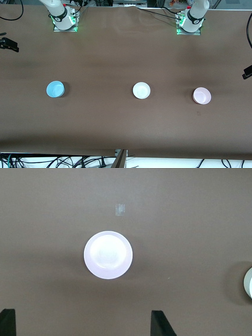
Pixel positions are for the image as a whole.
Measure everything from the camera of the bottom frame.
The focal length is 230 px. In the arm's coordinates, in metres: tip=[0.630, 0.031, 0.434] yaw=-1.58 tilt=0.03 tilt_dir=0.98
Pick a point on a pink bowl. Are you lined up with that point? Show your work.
Pink bowl: pixel (107, 254)
Where the gripper would land: (99, 240)
Gap right in the picture ≈ 0.020 m
Gap up in the picture ≈ -0.038 m
Picture right, in the arm's axes = (cos(yaw), sin(yaw)) = (cos(-1.58), sin(-1.58)) = (-0.009, -1.000)
Picture up, in the arm's axes = (-sin(yaw), cos(yaw)) = (1.000, -0.009)
Move = gap right * picture right + gap up * picture up = 0.020 * (-0.009, -1.000) + (-0.038) * (1.000, -0.009) = (-0.038, -0.020) m
New position = tip + move = (0.630, 0.031) + (-0.038, -0.020) = (0.592, 0.011) m
Distance to move = sqrt((-0.038)^2 + (-0.020)^2) = 0.043 m
Lined up (within 0.02 m)? 0.043 >= 0.02, so no
